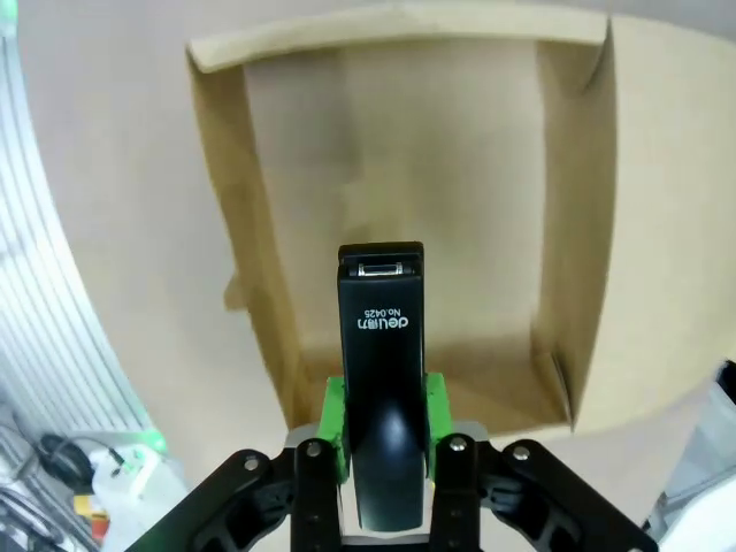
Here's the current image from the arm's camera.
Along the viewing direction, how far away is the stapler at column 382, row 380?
about 5.0 in

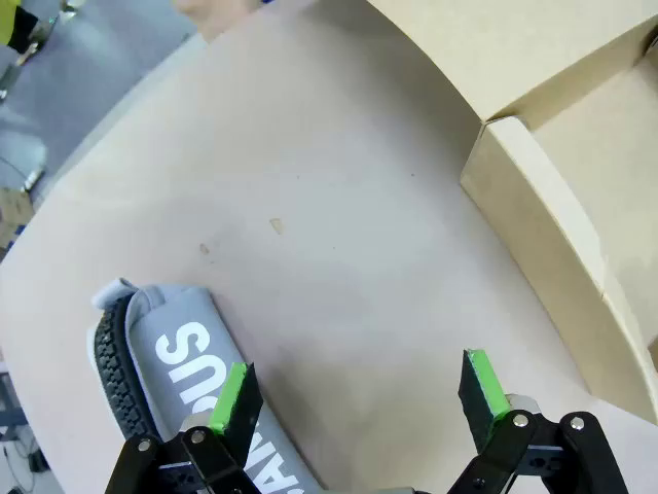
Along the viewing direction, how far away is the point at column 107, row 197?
about 11.7 in

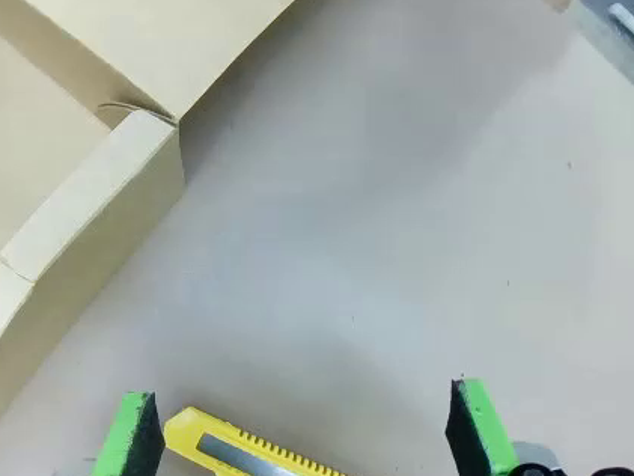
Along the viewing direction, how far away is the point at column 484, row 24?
about 12.3 in

